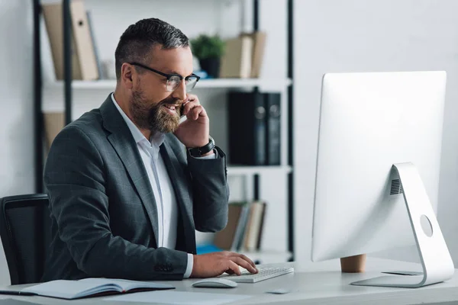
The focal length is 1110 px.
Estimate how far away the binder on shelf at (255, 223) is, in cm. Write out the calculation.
Edge pixels: (259, 200), (250, 251)
Real size ~ 25.0 cm
Apparent size = sqrt((259 - 250)**2 + (251 - 200)**2) = 52 px
Depth = focal length * real size / apparent size = 1110 * 25.0 / 52 = 533.7 cm
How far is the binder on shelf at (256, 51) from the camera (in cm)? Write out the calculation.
Edge pixels: (248, 33), (258, 77)
Real size ~ 21.1 cm
Apparent size = sqrt((258 - 248)**2 + (77 - 33)**2) = 45 px
Depth = focal length * real size / apparent size = 1110 * 21.1 / 45 = 520.5 cm
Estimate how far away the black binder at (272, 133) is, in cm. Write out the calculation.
Edge pixels: (272, 92), (272, 165)
Real size ~ 34.0 cm
Apparent size = 165 - 92 = 73 px
Depth = focal length * real size / apparent size = 1110 * 34.0 / 73 = 517.0 cm
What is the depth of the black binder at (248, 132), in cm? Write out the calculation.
Edge pixels: (246, 91), (247, 165)
Real size ~ 34.8 cm
Apparent size = sqrt((247 - 246)**2 + (165 - 91)**2) = 74 px
Depth = focal length * real size / apparent size = 1110 * 34.8 / 74 = 522.0 cm
